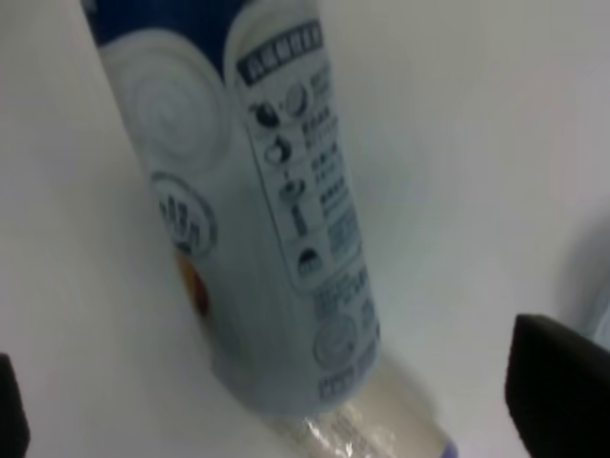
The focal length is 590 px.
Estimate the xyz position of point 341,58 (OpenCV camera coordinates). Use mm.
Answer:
(23, -107, 372)

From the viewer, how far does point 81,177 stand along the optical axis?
0.352m

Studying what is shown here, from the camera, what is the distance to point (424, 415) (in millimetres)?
289

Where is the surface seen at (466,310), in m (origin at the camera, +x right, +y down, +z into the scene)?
(0.097, 0.049, 0.351)

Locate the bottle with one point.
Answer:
(258, 240)

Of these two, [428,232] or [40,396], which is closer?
[40,396]

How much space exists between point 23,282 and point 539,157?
0.323m

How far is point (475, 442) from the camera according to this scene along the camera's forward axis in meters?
0.329

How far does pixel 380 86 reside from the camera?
37.5cm

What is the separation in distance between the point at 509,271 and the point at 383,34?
0.167 meters

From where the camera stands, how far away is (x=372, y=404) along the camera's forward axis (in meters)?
0.275

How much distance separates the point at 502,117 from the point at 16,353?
324mm

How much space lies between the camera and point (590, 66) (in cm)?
40.9

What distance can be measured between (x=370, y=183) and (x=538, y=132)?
0.121m

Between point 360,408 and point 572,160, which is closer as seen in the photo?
point 360,408

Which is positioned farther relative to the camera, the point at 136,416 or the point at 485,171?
the point at 485,171

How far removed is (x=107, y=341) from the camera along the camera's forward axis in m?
0.326

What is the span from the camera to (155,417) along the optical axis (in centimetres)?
31.6
